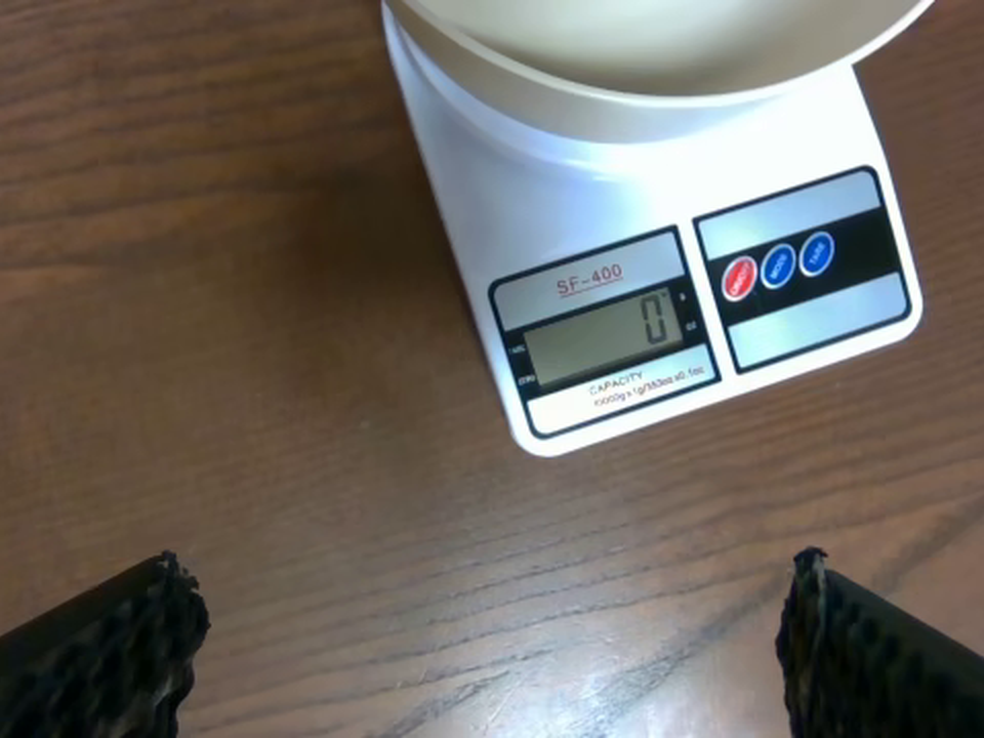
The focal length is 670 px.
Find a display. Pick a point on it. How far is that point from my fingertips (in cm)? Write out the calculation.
Where the fingertips would meet: pixel (490, 606), depth ≈ 9.5 cm
Display: pixel (622, 331), depth ≈ 22.3 cm
Ahead = object depth − fingertip depth = 22.3 − 9.5 = 12.8 cm
Right of the fingertips ≈ 4.3 cm
Down from the fingertips ≈ -4.7 cm
Distance = √(ahead² + right² + down²) = √(12.8² + 4.3² + (-4.7)²) = 14.3 cm
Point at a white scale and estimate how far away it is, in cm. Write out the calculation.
Location: (685, 267)
Edge pixels: (448, 239), (866, 105)
Span in pixels = √((866 − 448)² + (239 − 105)²) = 439 px
True span ≈ 15.2 cm
Distance from the camera = focal length × true span ÷ span in pixels = 670 × 15.2 ÷ 439 = 23.2 cm
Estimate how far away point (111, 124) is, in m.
0.240
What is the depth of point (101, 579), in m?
0.228
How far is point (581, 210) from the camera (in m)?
0.221
